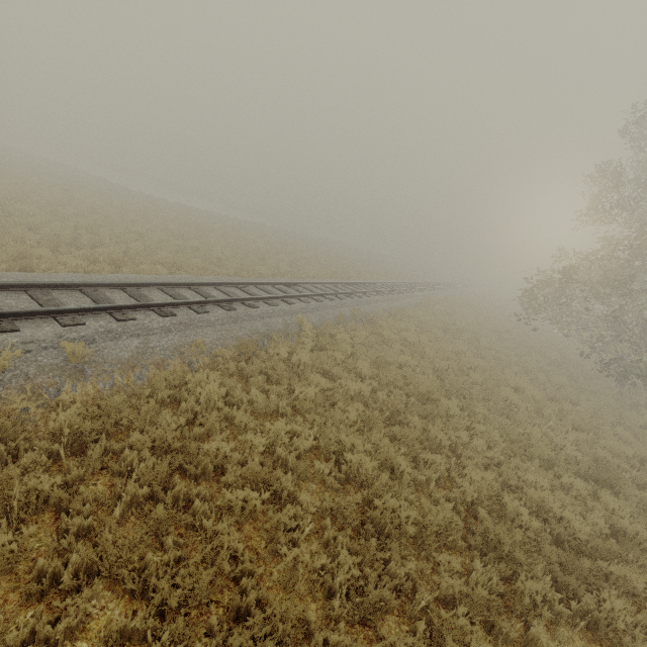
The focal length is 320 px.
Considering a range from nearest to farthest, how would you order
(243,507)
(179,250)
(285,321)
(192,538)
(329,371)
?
1. (192,538)
2. (243,507)
3. (329,371)
4. (285,321)
5. (179,250)

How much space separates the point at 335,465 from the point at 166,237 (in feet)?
58.6

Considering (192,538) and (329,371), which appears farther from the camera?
(329,371)

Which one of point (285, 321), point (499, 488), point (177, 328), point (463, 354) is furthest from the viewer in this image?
point (463, 354)

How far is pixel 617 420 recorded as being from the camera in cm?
1302

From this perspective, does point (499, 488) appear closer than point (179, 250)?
Yes

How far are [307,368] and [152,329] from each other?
4.08 metres

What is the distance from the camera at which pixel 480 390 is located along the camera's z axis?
11047mm

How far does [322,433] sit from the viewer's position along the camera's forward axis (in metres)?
6.55

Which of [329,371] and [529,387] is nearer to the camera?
[329,371]

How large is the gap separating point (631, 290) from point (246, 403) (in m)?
17.2

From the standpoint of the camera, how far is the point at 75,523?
3.79 m

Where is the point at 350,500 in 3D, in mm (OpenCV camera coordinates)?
(411, 2723, 4965)

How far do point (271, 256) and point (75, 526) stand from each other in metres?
21.1

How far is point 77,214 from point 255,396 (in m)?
17.1

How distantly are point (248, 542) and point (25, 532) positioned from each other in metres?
2.47

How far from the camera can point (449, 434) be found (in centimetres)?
802

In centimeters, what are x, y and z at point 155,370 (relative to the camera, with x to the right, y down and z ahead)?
(-355, 99, 682)

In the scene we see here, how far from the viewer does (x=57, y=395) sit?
5395 mm

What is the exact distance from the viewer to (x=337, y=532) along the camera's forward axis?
15.5ft

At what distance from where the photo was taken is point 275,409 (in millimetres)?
7270
